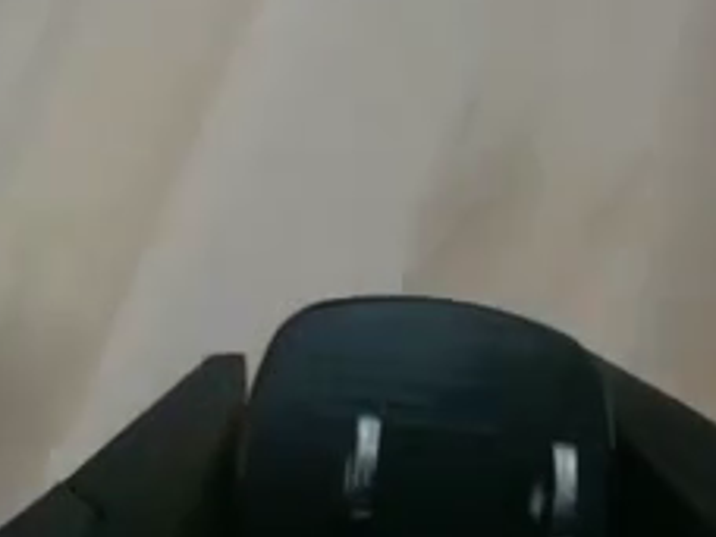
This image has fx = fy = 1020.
pixel (x=189, y=42) range from camera:
18.0cm
pixel (x=1, y=359) range from camera:
15.0cm
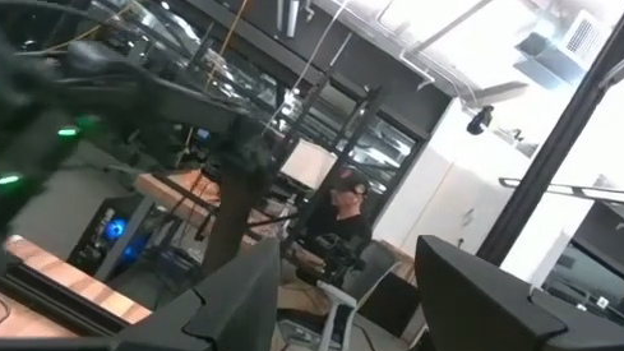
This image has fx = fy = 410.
pixel (x=59, y=245) range from camera:
254.4cm
pixel (x=456, y=35) range from camera:
360.4cm
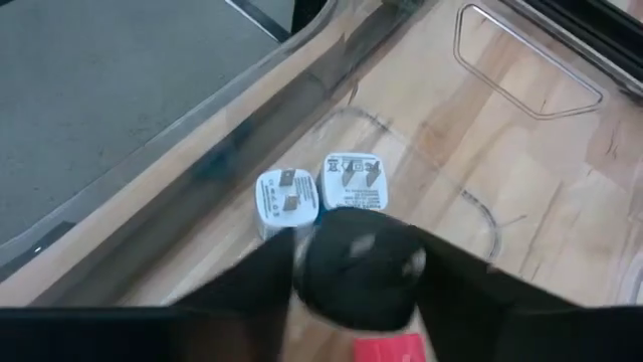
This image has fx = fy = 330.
pixel (x=173, y=142) range from camera:
18.9cm
pixel (x=527, y=173) range from camera:
24.2cm
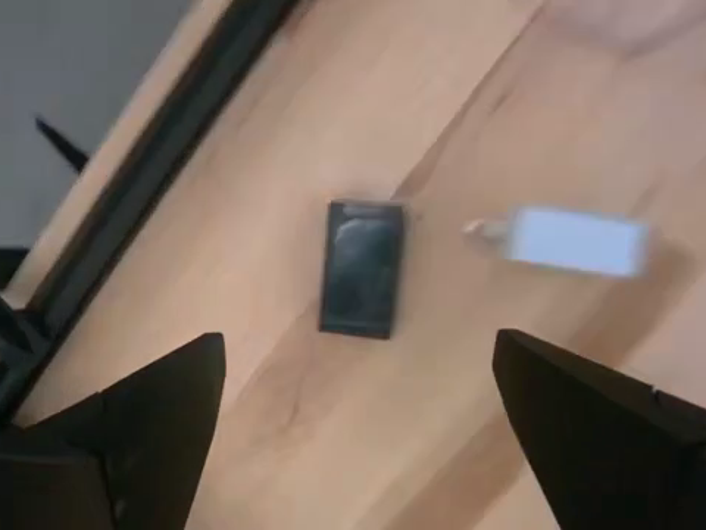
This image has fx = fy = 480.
pixel (x=605, y=30) range from camera:
21.6cm
pixel (x=652, y=470) range from camera:
6.5cm
